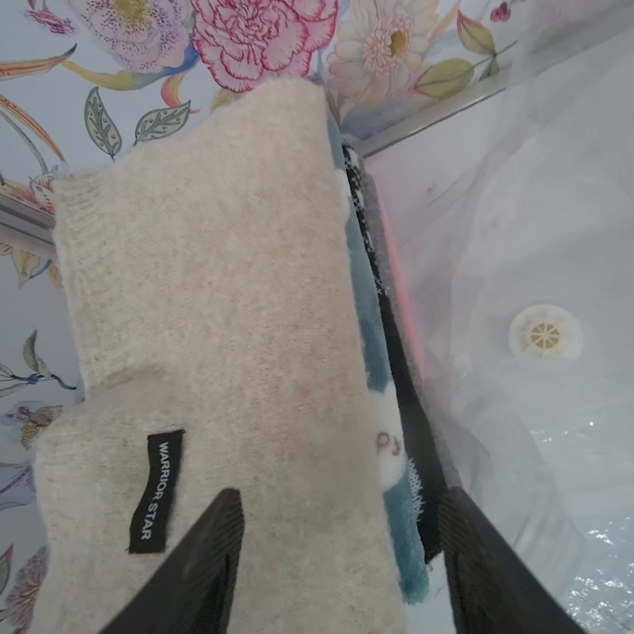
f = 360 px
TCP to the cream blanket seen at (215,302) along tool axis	0.12 m
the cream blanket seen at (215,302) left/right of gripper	left
